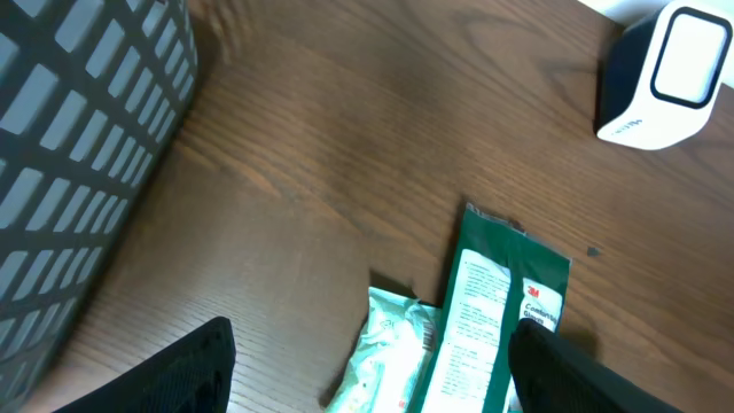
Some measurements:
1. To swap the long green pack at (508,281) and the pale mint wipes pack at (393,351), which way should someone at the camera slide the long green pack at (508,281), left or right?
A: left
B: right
A: left
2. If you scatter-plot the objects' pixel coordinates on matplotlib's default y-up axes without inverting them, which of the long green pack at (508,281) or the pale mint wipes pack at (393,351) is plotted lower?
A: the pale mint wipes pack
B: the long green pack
B: the long green pack
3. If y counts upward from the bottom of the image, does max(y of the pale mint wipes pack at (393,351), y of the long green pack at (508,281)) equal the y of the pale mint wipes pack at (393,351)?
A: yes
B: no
B: no
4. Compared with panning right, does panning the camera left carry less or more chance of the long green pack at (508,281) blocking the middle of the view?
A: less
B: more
A: less
